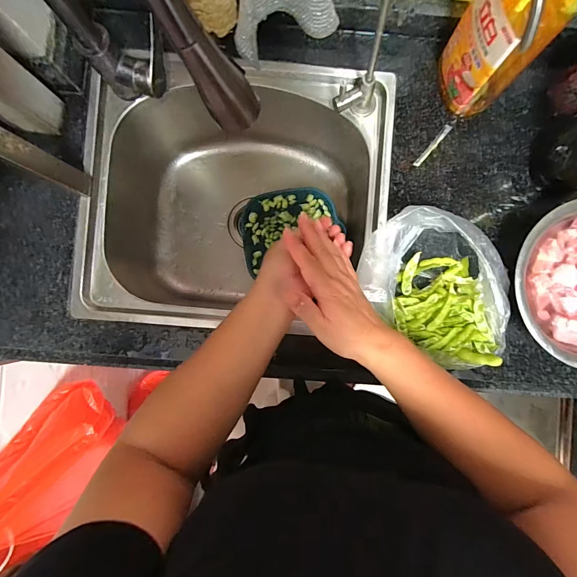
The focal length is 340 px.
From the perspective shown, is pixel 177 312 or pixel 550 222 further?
pixel 177 312

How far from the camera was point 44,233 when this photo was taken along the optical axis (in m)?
0.522

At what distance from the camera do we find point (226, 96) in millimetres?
318

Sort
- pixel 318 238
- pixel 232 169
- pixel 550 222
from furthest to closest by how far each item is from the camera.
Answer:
pixel 232 169 > pixel 550 222 > pixel 318 238

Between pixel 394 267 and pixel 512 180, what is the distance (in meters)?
0.234

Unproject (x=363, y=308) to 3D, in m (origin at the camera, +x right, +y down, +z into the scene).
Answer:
(0.080, 0.021, 0.349)

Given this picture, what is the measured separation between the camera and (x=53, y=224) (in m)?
0.520

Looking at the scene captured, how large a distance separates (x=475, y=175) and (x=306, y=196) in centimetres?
28.5

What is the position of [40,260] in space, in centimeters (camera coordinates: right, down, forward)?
(-36.1, -4.1, 52.0)

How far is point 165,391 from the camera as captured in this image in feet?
1.119

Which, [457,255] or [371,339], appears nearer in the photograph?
[371,339]

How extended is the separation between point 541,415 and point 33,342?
0.902 meters

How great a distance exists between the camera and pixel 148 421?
1.074ft

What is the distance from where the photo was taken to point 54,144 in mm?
538

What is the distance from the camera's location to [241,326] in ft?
1.143

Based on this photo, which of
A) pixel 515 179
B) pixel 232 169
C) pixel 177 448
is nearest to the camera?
pixel 177 448

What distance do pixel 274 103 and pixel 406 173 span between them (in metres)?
0.318

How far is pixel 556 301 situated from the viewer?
44.8cm

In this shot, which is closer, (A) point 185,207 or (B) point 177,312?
(B) point 177,312

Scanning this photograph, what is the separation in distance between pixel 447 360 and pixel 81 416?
625 mm

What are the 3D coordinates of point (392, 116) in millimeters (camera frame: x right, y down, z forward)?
(160, -260, 506)

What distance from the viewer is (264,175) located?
0.716 meters

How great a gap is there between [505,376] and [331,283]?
0.342 meters
